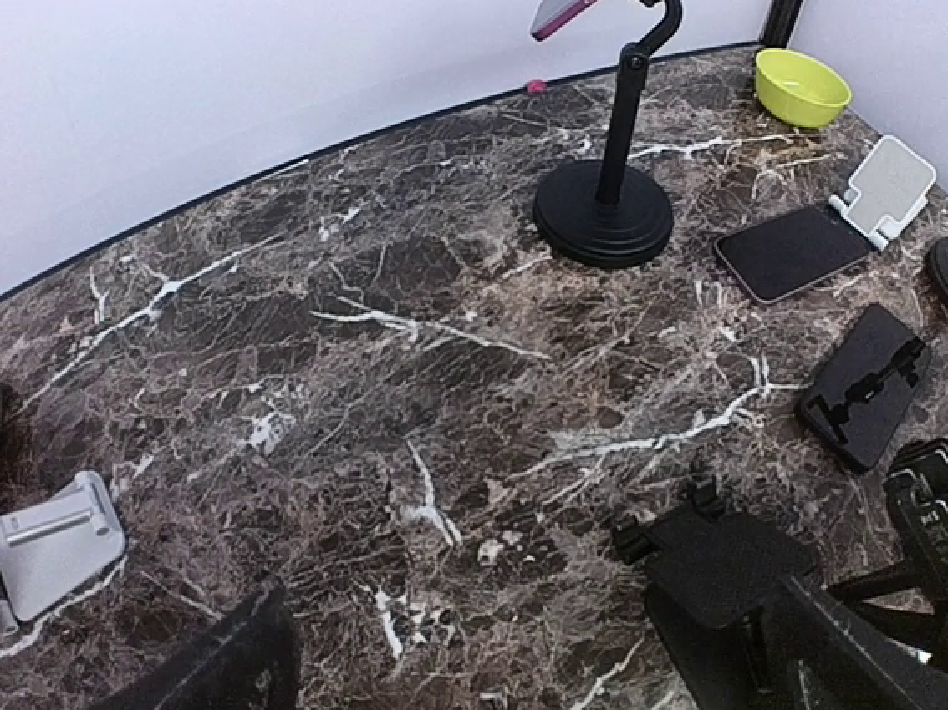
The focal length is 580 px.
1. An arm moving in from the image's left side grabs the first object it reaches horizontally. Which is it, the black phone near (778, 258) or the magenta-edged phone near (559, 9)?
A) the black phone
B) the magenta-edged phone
B) the magenta-edged phone
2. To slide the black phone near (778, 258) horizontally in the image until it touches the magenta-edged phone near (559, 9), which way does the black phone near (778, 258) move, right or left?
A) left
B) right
A) left
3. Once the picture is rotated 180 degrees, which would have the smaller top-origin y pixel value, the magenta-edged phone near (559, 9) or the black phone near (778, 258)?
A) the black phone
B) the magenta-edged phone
A) the black phone
